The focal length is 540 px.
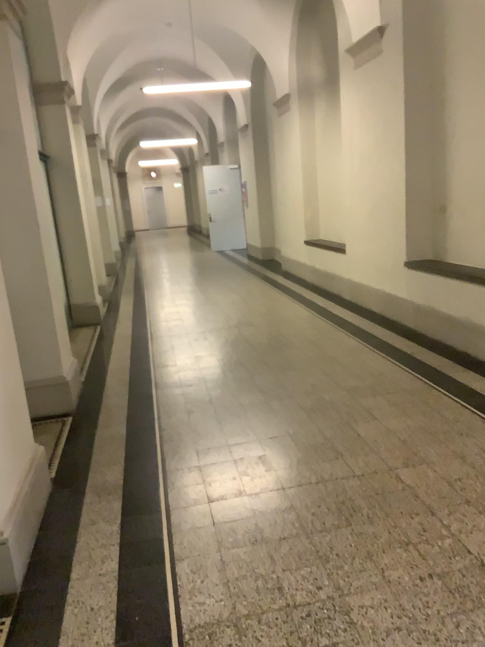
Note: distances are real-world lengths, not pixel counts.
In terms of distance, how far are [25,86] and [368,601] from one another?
12.8ft

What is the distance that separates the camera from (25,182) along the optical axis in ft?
12.6

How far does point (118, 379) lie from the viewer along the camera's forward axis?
472 centimetres

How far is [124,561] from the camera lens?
92.3 inches

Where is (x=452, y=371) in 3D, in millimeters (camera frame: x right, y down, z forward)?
(1670, 437, 4293)

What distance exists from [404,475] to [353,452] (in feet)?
1.15

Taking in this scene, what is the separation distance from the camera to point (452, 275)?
15.9 feet

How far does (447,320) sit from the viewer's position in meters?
4.98

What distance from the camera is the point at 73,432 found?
3750mm

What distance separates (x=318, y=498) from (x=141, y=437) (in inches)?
53.3

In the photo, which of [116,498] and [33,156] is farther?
[33,156]

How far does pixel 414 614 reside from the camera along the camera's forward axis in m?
1.94

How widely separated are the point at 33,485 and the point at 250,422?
1458mm

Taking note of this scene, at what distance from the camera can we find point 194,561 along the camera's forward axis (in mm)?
2316

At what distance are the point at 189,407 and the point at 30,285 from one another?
146 centimetres

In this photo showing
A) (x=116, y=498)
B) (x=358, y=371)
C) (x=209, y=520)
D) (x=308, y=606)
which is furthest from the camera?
(x=358, y=371)

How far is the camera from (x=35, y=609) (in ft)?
6.95

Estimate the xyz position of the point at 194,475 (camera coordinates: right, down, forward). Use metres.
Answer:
(-0.26, 0.88, 3.02)

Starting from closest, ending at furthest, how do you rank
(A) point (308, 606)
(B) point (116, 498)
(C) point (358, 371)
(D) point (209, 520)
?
(A) point (308, 606), (D) point (209, 520), (B) point (116, 498), (C) point (358, 371)

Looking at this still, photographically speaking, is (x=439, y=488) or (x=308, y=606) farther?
(x=439, y=488)

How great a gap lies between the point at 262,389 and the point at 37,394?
1707 millimetres

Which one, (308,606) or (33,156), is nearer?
(308,606)

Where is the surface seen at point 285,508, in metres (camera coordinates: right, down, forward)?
(0.21, 0.93, 2.64)
